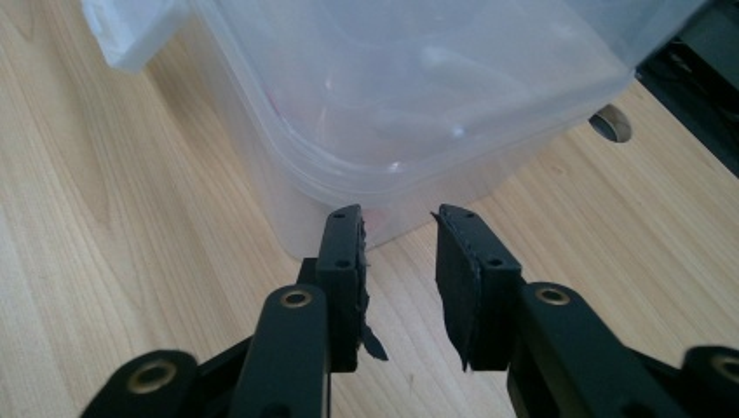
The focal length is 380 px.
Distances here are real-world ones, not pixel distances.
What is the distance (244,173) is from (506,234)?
17.8 centimetres

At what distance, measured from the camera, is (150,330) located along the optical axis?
0.184 meters

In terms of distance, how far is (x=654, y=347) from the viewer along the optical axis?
0.822ft

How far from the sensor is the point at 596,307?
0.254 m

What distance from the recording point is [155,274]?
19.6 cm

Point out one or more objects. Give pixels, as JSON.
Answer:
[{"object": "box wall", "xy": [419, 79]}]

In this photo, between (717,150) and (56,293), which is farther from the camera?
(717,150)

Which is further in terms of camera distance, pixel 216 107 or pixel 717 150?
pixel 717 150

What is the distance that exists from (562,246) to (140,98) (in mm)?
300

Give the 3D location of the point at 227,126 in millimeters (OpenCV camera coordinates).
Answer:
(-88, -52, 236)

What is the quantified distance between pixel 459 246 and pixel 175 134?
0.695 ft

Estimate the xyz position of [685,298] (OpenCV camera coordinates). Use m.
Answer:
(0.232, 0.066, 0.275)

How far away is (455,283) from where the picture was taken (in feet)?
0.283

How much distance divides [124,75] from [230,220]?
124 mm

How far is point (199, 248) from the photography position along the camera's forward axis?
0.207 m

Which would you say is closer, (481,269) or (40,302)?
(481,269)

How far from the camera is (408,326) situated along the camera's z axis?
0.217 metres

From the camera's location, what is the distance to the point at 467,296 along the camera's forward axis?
0.261 feet
